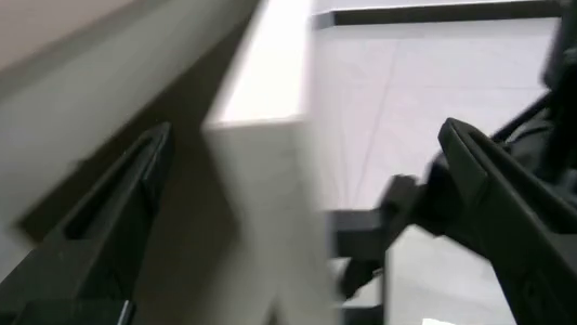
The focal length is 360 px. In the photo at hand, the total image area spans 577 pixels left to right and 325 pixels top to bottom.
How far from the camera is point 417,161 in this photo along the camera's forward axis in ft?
3.728

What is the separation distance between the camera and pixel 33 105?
140mm

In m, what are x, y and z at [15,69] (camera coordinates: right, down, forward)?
(-0.102, -0.035, 0.129)

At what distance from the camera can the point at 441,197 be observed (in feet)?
0.632

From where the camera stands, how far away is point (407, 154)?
1169 mm

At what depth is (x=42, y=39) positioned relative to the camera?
0.138 metres

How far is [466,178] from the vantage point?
0.111 m

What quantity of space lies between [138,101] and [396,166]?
3.353 ft

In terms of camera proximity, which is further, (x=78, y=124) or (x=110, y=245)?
(x=78, y=124)

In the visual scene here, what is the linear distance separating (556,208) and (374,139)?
46.86 inches

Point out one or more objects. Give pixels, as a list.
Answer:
- door handle (367, 238)

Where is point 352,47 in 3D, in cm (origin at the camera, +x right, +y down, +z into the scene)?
(30.4, -54.8, 166.8)

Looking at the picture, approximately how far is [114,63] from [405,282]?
32.38 inches

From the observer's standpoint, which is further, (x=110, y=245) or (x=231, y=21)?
(x=231, y=21)

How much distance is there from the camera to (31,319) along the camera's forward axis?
2.47 inches

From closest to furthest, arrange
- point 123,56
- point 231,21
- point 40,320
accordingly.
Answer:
point 40,320, point 123,56, point 231,21

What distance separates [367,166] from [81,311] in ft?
3.696

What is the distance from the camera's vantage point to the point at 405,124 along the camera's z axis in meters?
1.285
